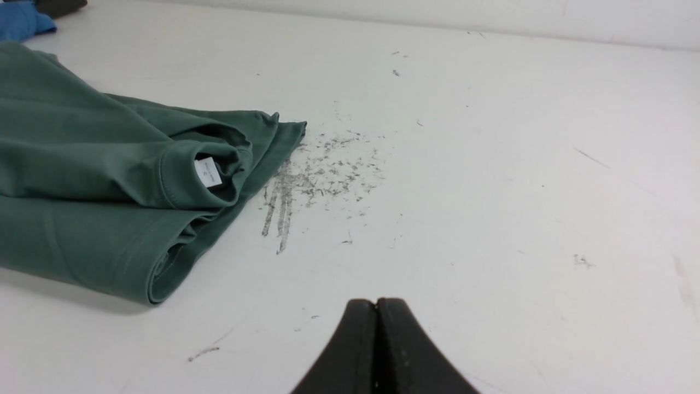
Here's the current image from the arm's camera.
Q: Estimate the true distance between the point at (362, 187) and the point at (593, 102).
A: Around 31.6 centimeters.
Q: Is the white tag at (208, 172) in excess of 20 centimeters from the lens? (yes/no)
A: Yes.
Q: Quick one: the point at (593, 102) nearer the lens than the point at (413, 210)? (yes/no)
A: No.
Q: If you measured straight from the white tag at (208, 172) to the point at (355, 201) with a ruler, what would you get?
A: Around 11.3 centimeters.
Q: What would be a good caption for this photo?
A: A crumpled green cloth lies on a scuffed white table in front of a dark gripper.
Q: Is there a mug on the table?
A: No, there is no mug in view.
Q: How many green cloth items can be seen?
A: There is one green cloth item in view.
